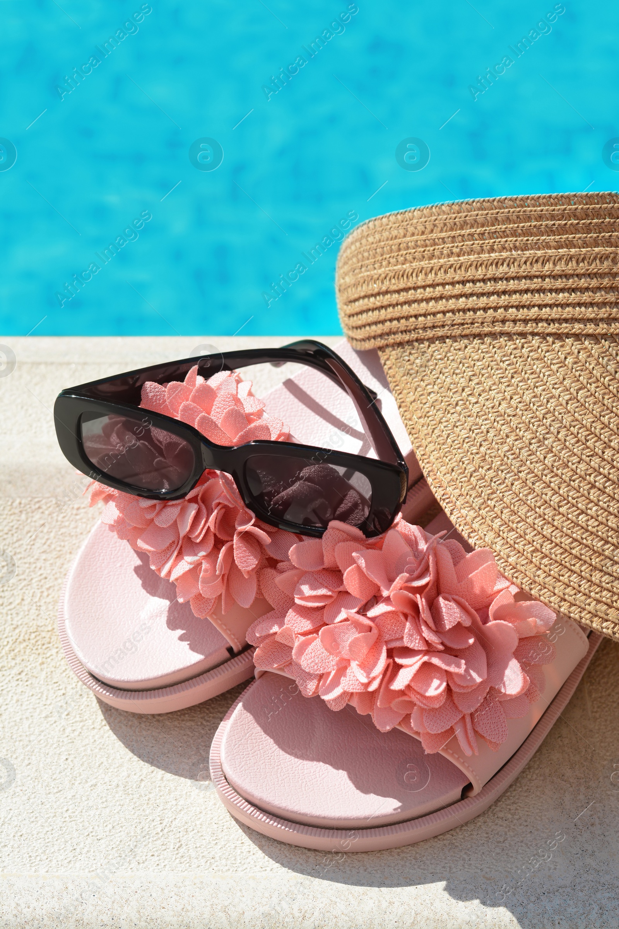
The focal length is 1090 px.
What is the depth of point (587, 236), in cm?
41.7
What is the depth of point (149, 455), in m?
0.452
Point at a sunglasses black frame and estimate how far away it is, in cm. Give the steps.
Position in the image: (238, 456)
Edge pixels: (54, 406), (402, 456)
Span in pixels = sqrt((402 - 54)^2 + (456 - 406)^2) = 352 px
Actual span: about 14.6 cm
Depth = focal length * actual span / span in pixels = 1090 * 14.6 / 352 = 45.2 cm
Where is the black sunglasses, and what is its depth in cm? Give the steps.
Position in the image: (252, 465)
Edge pixels: (54, 417), (407, 479)
Span in pixels = sqrt((407 - 54)^2 + (479 - 417)^2) = 358 px
Actual span: about 14.7 cm
Depth = focal length * actual span / span in pixels = 1090 * 14.7 / 358 = 44.8 cm
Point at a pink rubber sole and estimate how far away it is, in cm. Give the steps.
Position in the image: (402, 828)
Edge pixels: (246, 825), (566, 705)
Span in pixels = sqrt((566 - 246)^2 + (825 - 705)^2) = 342 px
Actual span: about 13.0 cm
Depth = focal length * actual span / span in pixels = 1090 * 13.0 / 342 = 41.4 cm
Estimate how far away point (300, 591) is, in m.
0.424
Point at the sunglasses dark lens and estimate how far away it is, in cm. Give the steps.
Position in the image: (308, 491)
Edge pixels: (245, 476), (370, 504)
Span in pixels = sqrt((370 - 245)^2 + (504 - 476)^2) = 128 px
Actual span: about 5.1 cm
Depth = focal length * actual span / span in pixels = 1090 * 5.1 / 128 = 43.4 cm
